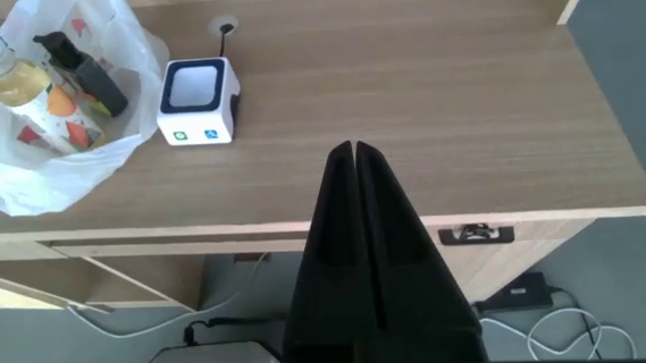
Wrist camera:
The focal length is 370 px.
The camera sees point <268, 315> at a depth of 104.8 centimetres.
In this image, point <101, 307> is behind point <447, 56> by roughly 51.7 centimetres.
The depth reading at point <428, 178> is 44.1 centimetres.
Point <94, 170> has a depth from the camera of 45.9 centimetres.
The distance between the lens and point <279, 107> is 52.5 centimetres.
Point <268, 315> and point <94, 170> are 71.9 centimetres apart.
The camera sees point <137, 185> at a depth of 47.6 centimetres.
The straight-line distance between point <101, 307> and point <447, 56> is 111.1 centimetres.
